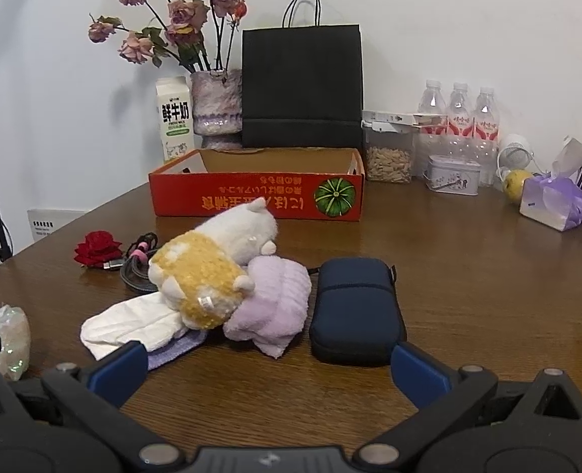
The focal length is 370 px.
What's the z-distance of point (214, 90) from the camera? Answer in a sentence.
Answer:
Relative to the camera, point (214, 90) sits at a depth of 75.2 centimeters.
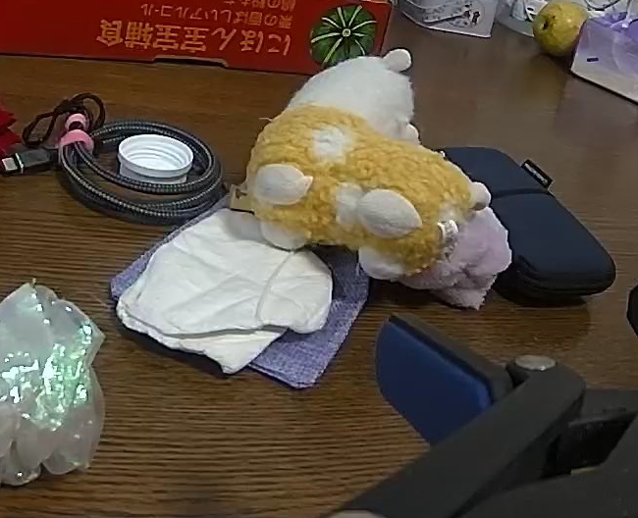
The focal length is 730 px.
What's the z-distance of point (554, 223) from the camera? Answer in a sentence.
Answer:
Relative to the camera, point (554, 223) sits at a depth of 40.1 centimeters.
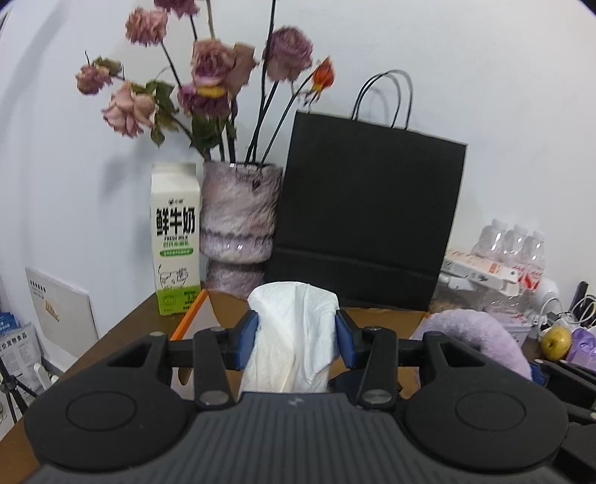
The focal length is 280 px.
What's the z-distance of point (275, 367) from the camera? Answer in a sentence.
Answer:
Relative to the camera, point (275, 367) sits at a depth of 11.8 centimeters.
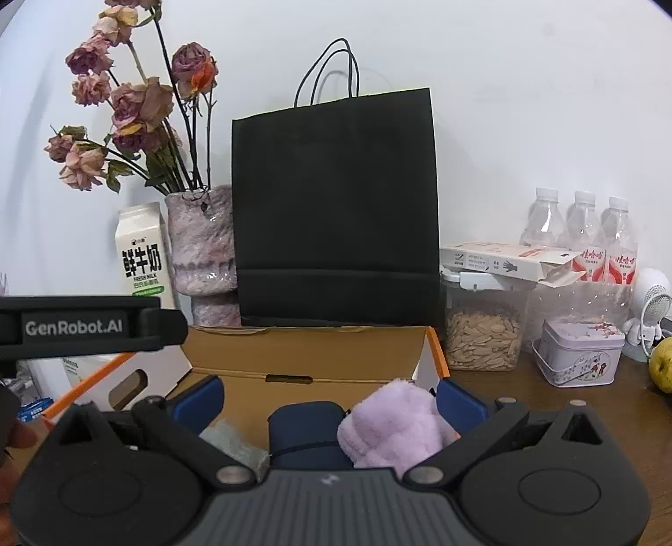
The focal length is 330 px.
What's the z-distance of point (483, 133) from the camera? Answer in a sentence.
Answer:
Relative to the camera, point (483, 133) sits at a depth of 38.8 centimeters.
